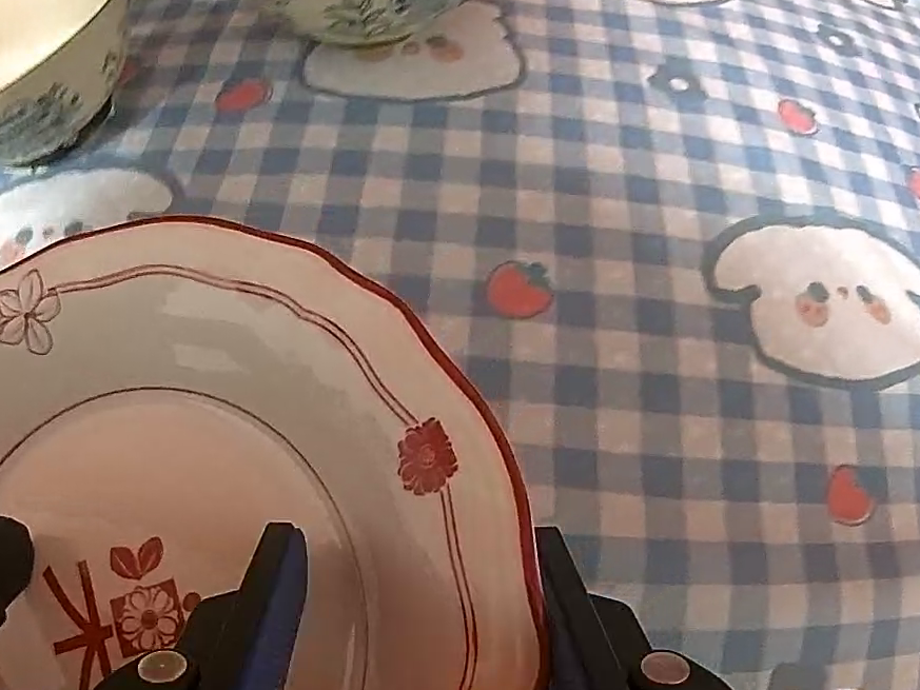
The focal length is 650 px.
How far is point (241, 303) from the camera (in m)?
0.13
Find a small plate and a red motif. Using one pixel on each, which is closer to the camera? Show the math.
Small plate: pixel (152, 392), depth ≈ 14.1 cm
Red motif: pixel (427, 454), depth ≈ 11.0 cm
Comparison: 11.0 < 14.1
Closer: red motif
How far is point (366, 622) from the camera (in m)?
0.12
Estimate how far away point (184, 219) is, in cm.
13.4
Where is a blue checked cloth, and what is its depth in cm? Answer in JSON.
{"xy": [832, 301], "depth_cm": 21.5}
